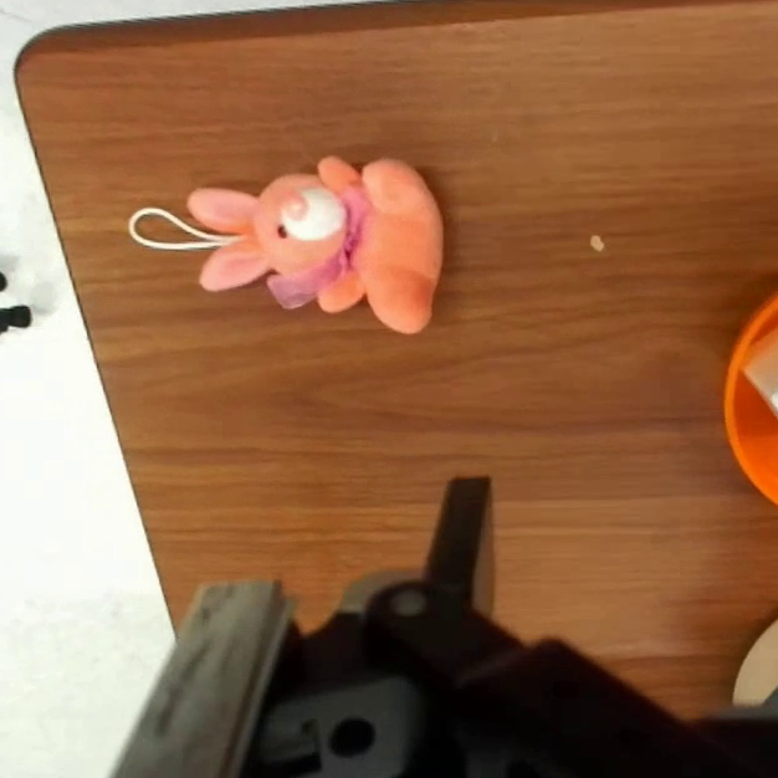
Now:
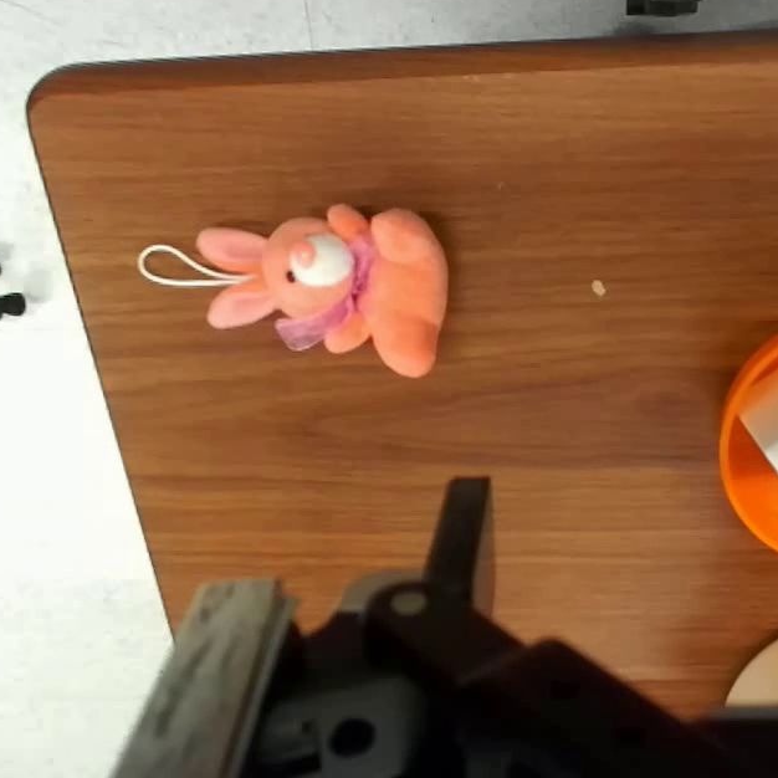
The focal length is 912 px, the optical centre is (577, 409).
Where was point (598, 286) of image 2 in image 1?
[596, 241]
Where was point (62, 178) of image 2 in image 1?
[51, 142]
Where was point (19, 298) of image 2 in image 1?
[25, 311]
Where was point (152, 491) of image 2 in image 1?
[147, 467]
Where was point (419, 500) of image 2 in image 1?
[420, 471]
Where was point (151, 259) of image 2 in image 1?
[142, 223]
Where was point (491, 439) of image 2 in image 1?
[492, 404]
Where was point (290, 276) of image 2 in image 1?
[281, 231]
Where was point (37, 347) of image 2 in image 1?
[44, 358]
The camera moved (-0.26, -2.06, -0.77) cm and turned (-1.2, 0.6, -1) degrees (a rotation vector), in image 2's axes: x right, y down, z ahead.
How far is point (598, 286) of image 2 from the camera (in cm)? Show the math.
In image 1: (596, 241)
Lens distortion: small
Corrected for the turn = (596, 241) rotated by (1.2, -0.6, 1) degrees = (590, 221)
Parallax in y = 221 − 286 = -65 px
Pixels from centre = 221 − 409 = -188 px
Depth = (focal length × move down − pixels from centre × move ahead) / parallax = (912 × (-2.06) − (-188) × (-0.77)) / (-65) = (-1878.72 − 144.76) / (-65) = -2023.48 / (-65) = 31.1 cm
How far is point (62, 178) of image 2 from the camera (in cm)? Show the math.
In image 1: (51, 142)
Lens distortion: small
Corrected for the turn = (51, 142) rotated by (1.2, -0.6, 1) degrees = (40, 110)
Parallax in y = 110 − 178 = -68 px
Pixels from centre = 110 − 409 = -299 px
Depth = (focal length × move down − pixels from centre × move ahead) / parallax = (912 × (-2.06) − (-299) × (-0.77)) / (-68) = (-1878.72 − 230.23) / (-68) = -2108.95 / (-68) = 31.0 cm
